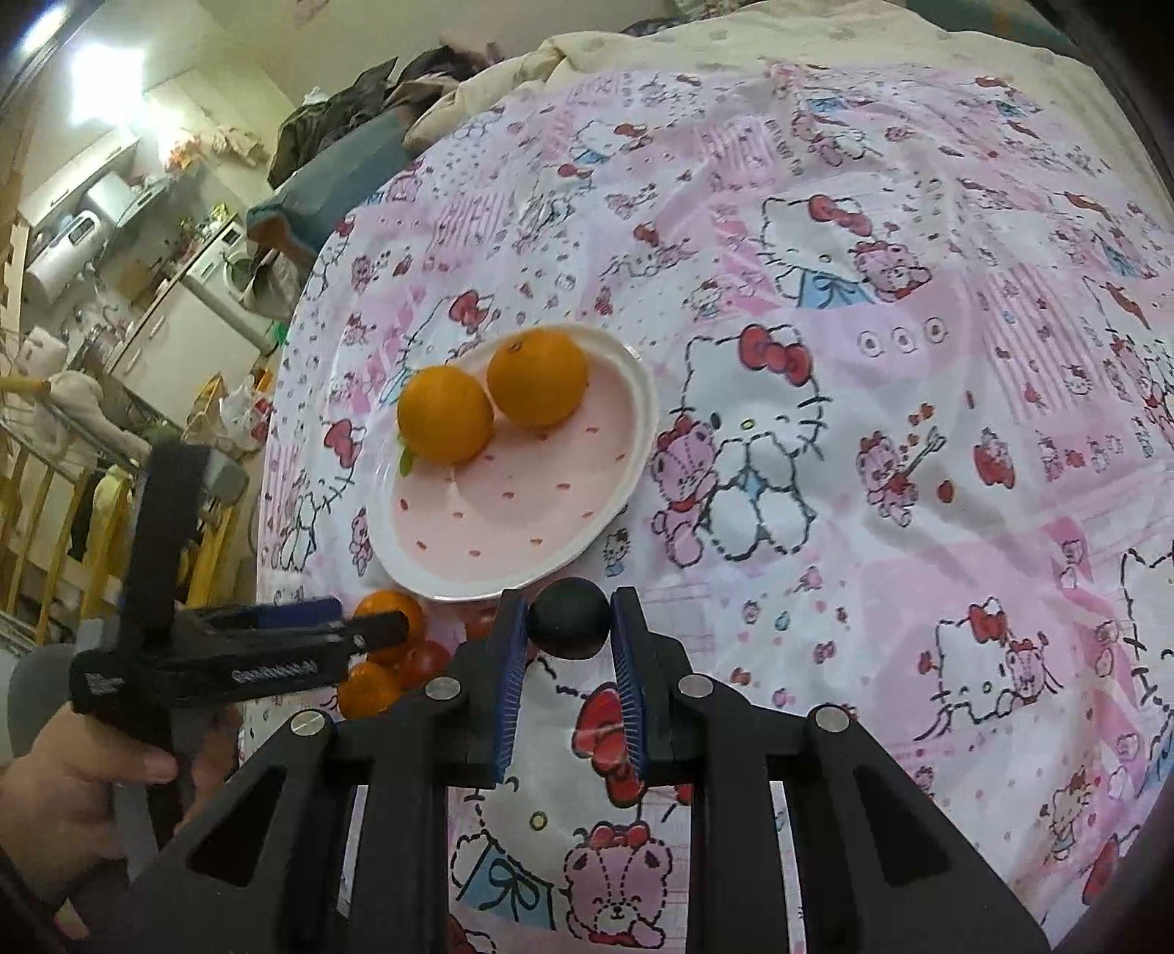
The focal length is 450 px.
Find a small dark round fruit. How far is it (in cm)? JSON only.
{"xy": [572, 616], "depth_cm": 11.5}
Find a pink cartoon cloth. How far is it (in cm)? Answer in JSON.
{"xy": [882, 439], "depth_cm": 18.4}
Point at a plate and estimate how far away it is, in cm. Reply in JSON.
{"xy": [513, 507], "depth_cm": 26.7}
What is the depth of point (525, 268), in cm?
35.3
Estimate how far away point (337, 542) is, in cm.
29.7
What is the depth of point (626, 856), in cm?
13.2
